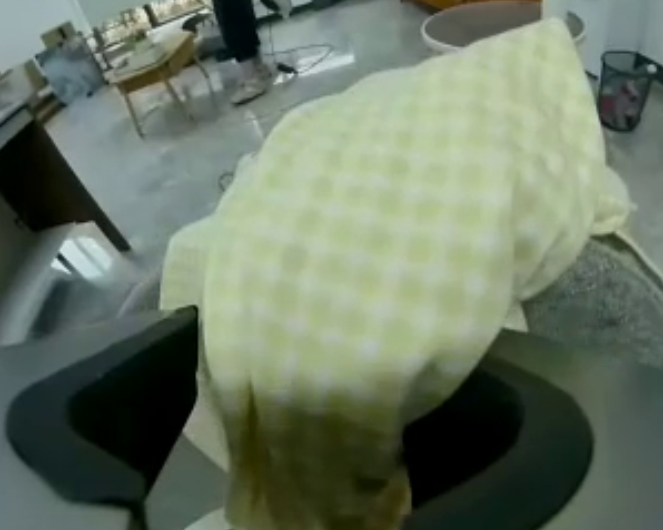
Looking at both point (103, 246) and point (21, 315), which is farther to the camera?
point (103, 246)

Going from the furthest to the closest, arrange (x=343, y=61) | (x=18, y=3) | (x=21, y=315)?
(x=18, y=3)
(x=343, y=61)
(x=21, y=315)

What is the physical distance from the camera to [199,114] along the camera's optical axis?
77.83 inches

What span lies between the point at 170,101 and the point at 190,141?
888mm

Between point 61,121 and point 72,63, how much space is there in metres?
0.863

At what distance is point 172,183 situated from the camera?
5.045ft

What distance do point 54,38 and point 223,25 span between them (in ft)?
11.066

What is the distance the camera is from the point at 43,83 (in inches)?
129.26

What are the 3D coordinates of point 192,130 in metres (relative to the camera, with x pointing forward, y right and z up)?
(1.858, -0.870, 0.804)

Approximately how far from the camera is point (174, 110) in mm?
2141

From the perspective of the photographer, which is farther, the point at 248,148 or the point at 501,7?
the point at 248,148

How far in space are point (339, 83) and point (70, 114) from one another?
3298mm

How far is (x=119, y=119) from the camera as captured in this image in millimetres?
2341

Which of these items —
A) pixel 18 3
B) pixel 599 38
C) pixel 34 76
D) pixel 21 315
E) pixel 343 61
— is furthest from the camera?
pixel 34 76

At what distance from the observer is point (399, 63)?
1.797 metres

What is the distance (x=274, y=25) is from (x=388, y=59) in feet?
6.443

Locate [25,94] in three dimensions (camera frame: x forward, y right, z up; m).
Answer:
(3.149, -4.284, 2.048)

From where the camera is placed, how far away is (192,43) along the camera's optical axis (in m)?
1.989

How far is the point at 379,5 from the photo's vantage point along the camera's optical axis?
265.2 centimetres

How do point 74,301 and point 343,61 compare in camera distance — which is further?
point 343,61

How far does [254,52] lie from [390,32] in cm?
111.8

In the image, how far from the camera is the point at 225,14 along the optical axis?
1569 millimetres

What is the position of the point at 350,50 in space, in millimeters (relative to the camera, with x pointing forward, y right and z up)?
(2090, 171, 1522)
